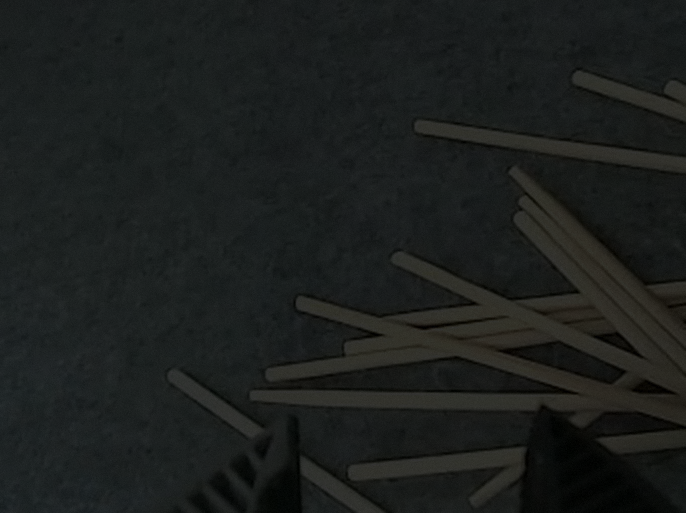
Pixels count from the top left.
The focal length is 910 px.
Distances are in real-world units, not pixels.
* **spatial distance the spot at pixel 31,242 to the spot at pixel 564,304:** 236 millimetres
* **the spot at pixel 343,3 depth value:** 404 millimetres
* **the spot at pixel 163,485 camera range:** 336 millimetres
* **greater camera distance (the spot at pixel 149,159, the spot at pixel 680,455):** the spot at pixel 149,159
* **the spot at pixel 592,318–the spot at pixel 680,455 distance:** 52 millimetres
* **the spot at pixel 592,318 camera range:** 304 millimetres
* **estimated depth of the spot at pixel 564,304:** 306 millimetres
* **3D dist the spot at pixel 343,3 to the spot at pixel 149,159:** 109 millimetres
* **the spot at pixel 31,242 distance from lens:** 405 millimetres
